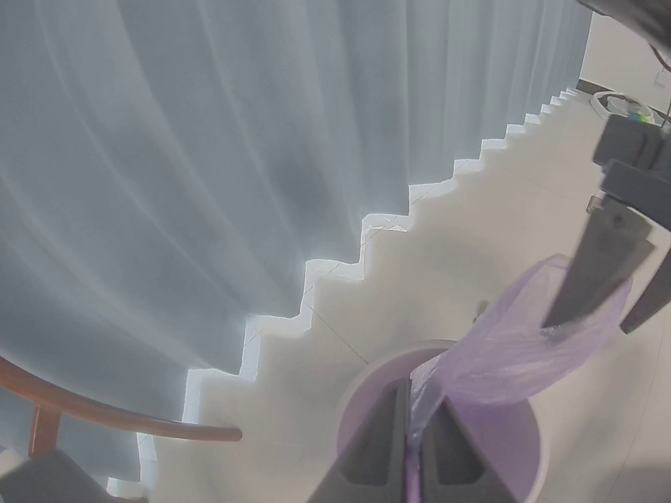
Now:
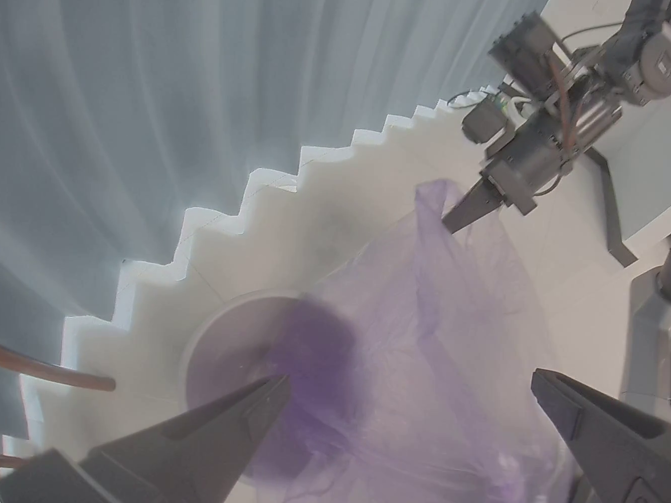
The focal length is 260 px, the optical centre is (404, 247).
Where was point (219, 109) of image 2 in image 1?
[333, 162]
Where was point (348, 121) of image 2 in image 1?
[448, 154]
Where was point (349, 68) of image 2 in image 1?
[441, 102]
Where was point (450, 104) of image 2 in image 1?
[537, 115]
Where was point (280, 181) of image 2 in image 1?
[391, 223]
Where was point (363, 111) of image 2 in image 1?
[460, 142]
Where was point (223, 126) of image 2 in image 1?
[339, 177]
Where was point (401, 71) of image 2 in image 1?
[487, 94]
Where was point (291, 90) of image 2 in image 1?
[393, 133]
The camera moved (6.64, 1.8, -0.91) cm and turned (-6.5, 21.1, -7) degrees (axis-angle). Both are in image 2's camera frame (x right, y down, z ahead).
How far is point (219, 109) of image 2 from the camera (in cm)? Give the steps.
In image 1: (333, 162)
Lens distortion: too large to triangulate
Depth by eye ≈ 34.1 cm
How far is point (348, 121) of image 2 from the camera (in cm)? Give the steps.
In image 1: (448, 154)
Lens distortion: too large to triangulate
Depth by eye ≈ 73.6 cm
